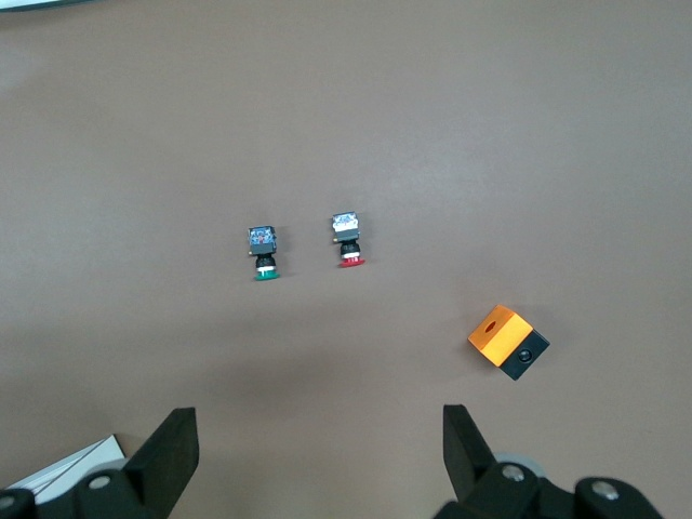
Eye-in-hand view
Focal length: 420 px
**Question:** How far does the camera sit from point 200,205?
**Answer:** 25.2 in

**Question:** Point 497,327 from point 110,147, distance?
**Answer:** 24.9 in

**Question:** Length of the straight line joining point 200,205 and point 169,105?
**Answer:** 6.3 in

**Question:** Measure point 620,270 to point 82,450, straight line.
**Answer:** 34.7 in

**Question:** Compute the depth of point 620,270 in camera coordinates.
**Answer:** 24.6 in

